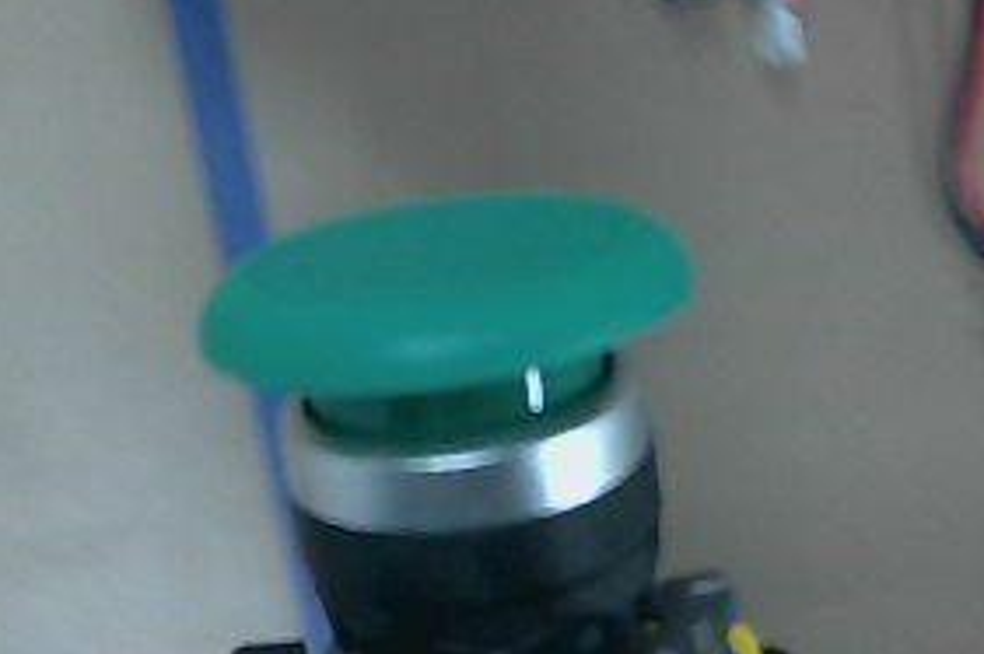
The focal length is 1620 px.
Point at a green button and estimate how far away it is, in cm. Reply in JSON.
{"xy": [467, 292], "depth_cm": 12.0}
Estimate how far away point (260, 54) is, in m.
0.30
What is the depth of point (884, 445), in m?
0.32
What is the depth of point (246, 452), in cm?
31.3
